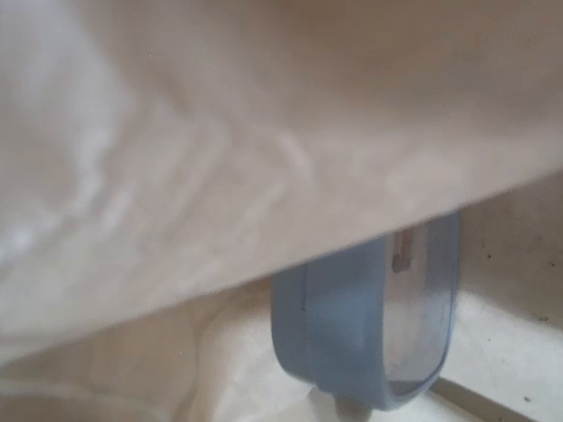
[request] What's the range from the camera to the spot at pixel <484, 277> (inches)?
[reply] 7.3 inches.
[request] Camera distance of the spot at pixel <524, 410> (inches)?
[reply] 6.7 inches.
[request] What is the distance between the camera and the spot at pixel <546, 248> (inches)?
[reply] 7.0 inches.
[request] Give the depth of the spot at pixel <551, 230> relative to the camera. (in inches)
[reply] 7.0 inches.
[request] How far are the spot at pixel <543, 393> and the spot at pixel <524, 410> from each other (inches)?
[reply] 0.4 inches.
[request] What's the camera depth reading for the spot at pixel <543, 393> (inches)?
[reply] 6.6 inches.
